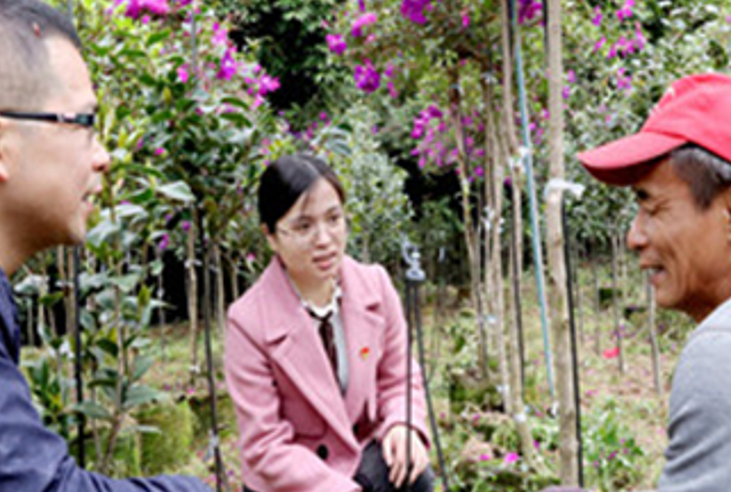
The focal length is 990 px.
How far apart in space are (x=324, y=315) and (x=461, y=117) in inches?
144

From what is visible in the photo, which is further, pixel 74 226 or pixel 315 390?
pixel 315 390

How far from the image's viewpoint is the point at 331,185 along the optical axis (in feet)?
9.63

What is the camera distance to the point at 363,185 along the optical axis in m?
9.59

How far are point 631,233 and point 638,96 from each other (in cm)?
515

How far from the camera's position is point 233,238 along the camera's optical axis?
20.5ft

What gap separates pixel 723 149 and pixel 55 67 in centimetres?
104

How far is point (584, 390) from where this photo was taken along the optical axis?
650 cm

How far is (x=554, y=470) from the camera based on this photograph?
3.69 meters

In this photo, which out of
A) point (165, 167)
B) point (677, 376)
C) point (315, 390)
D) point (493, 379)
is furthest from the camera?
point (493, 379)

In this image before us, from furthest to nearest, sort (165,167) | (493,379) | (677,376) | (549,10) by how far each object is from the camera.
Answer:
(493,379) → (165,167) → (549,10) → (677,376)

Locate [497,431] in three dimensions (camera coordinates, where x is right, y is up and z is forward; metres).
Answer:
(0.58, -0.81, 4.26)

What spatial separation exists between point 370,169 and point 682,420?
8.56 metres

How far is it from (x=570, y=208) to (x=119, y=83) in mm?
5483

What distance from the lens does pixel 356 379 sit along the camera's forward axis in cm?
309

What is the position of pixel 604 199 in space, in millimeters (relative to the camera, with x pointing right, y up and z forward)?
(2085, 406, 8536)

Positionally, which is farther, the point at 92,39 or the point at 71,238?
the point at 92,39

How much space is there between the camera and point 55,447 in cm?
141

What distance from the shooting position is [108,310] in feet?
10.8

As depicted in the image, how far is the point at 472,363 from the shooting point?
6.64 meters

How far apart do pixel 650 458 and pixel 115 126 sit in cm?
282

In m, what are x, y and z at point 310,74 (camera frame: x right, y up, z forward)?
(-0.63, 2.03, 11.84)

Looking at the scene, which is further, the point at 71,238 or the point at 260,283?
the point at 260,283
